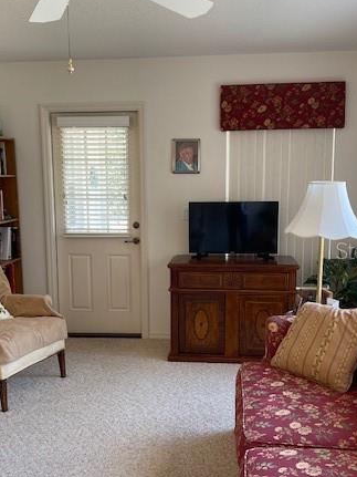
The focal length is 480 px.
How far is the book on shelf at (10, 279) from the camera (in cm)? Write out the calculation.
Opposite edges: (8, 263), (11, 293)
True size ≈ 26.2 cm
Apparent size = sqrt((11 - 8)^2 + (293 - 263)^2) = 30 px
Depth = focal length * true size / apparent size = 480 * 26.2 / 30 = 419.2 cm
